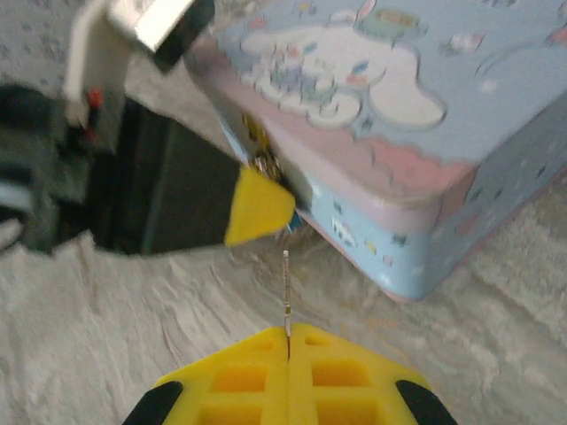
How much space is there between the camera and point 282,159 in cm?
15.7

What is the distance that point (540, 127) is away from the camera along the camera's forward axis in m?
0.12

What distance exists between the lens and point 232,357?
2.90 inches

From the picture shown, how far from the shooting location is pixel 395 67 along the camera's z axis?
140 mm

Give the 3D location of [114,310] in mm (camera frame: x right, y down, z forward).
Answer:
(-139, 80, 282)

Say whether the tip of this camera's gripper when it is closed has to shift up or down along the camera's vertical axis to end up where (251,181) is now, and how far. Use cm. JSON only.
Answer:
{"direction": "up", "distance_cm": 4.9}

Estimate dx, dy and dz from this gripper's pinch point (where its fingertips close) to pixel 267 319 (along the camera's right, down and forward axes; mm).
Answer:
(-11, 31, 122)

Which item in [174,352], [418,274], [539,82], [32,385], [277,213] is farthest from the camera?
[32,385]

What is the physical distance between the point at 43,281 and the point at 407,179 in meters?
0.38

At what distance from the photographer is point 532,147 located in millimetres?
125

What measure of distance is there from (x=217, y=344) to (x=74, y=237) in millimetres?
122

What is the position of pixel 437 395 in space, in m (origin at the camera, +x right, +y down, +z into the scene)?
(0.070, 0.084, 0.158)

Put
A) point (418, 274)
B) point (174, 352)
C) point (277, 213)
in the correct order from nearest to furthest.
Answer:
point (418, 274) → point (277, 213) → point (174, 352)

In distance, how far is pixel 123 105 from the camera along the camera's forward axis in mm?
130

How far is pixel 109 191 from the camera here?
141 mm

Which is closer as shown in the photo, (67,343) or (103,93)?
(103,93)

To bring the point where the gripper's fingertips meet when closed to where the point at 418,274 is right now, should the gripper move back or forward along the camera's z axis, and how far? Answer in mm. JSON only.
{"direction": "forward", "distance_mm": 44}

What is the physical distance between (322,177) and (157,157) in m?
0.07

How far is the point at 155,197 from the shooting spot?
5.60 inches

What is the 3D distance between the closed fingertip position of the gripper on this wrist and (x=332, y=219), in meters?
0.07

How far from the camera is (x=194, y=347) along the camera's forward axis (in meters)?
0.23

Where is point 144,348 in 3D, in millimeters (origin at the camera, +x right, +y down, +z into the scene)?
(-101, 98, 249)

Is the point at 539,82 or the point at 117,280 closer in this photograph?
the point at 539,82

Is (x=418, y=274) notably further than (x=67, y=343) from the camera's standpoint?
No

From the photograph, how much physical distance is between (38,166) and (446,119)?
0.465 ft

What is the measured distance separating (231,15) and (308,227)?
1.079 ft

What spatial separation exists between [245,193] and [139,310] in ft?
0.57
